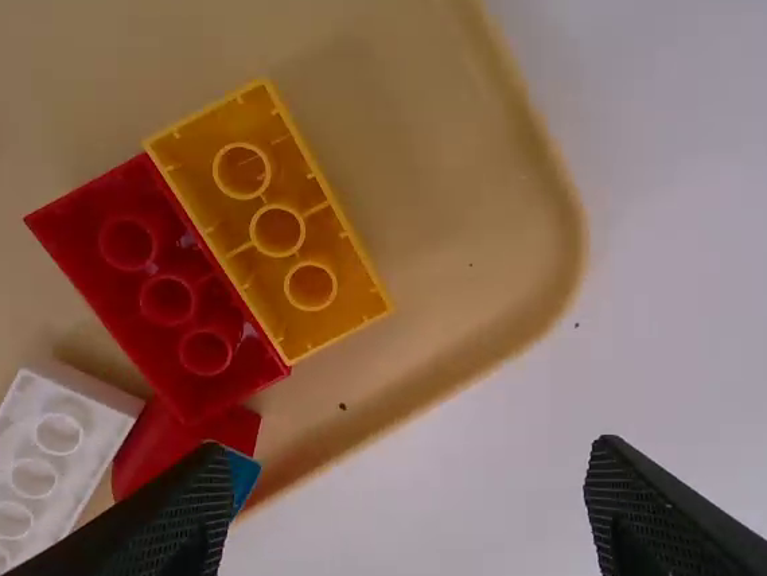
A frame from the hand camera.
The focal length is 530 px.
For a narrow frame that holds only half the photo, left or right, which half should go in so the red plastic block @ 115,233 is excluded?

Right.

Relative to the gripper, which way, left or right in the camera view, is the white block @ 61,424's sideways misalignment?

Left.

